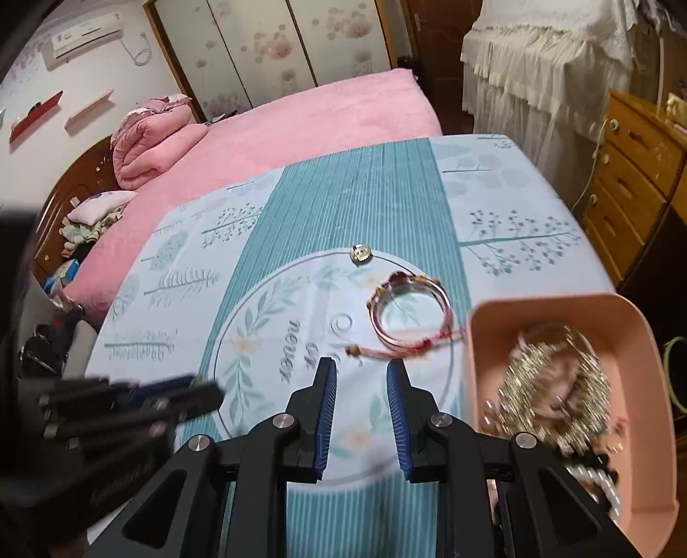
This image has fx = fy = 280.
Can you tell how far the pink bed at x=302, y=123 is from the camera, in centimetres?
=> ~101.8 cm
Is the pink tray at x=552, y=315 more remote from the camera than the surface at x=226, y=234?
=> no
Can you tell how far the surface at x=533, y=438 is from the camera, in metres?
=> ~0.059 m
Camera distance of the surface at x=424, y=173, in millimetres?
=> ~315 mm
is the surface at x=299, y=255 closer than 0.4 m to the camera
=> yes
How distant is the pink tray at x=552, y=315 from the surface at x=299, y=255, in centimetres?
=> ~22.5 cm
